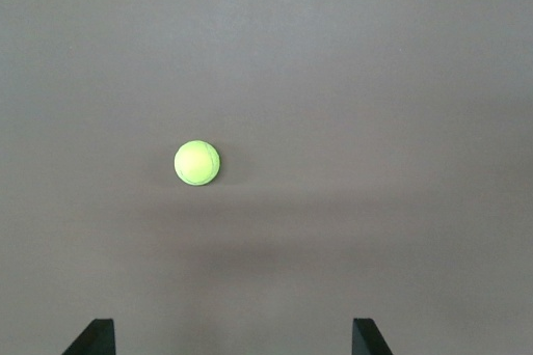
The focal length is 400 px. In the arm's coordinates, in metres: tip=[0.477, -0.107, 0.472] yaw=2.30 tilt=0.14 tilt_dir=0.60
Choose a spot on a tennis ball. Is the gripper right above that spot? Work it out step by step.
Tennis ball: at (196, 159)
Where the gripper would land: (259, 145)
Gap right in the picture ≈ -0.090 m
Gap up in the picture ≈ -0.011 m
Picture right, in the arm's axes = (cos(yaw), sin(yaw)) = (cos(2.30), sin(2.30)) = (-0.666, 0.746)
Picture up, in the arm's axes = (-sin(yaw), cos(yaw)) = (-0.746, -0.666)
Move = gap right · picture right + gap up · picture up = -0.090 · (-0.666, 0.746) + (-0.011) · (-0.746, -0.666) = (0.068, -0.060) m
New position = tip + move = (0.477, -0.107) + (0.068, -0.060) = (0.545, -0.167) m
Distance to move = √(0.068² + (-0.060)²) = 0.091 m
Lined up (within 0.02 m)? 0.091 ≥ 0.02, so no
